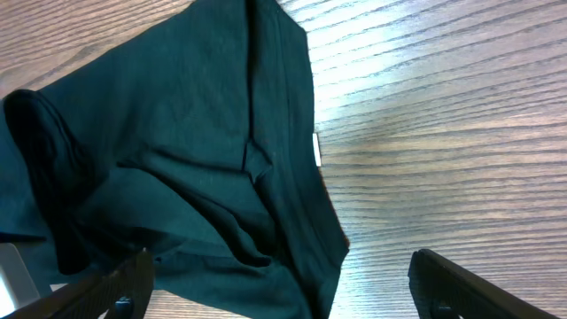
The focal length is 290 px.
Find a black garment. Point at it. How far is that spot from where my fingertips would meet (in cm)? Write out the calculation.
Where the fingertips would meet: pixel (280, 264), depth ≈ 9.5 cm
Black garment: pixel (162, 144), depth ≈ 24.9 cm
Ahead = object depth − fingertip depth = 24.9 − 9.5 = 15.4 cm
Right of the fingertips ≈ -10.3 cm
Down from the fingertips ≈ -4.7 cm
Total distance = √(ahead² + right² + down²) = √(15.4² + (-10.3)² + (-4.7)²) = 19.1 cm
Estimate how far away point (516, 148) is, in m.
0.193
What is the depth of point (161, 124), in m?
0.247
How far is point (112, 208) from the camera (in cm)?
25.5
